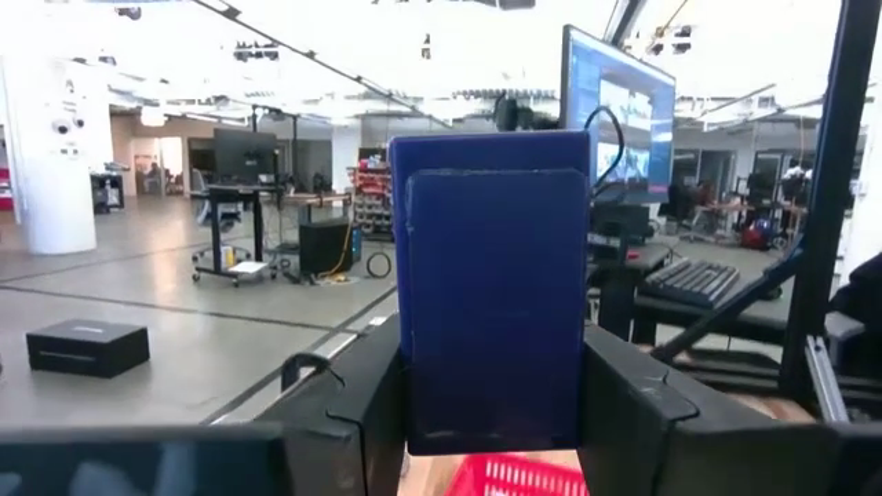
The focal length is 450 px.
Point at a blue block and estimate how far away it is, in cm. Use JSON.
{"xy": [491, 199], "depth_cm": 7.8}
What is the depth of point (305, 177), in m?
5.317
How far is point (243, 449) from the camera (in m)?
0.034
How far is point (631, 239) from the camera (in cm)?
126.6
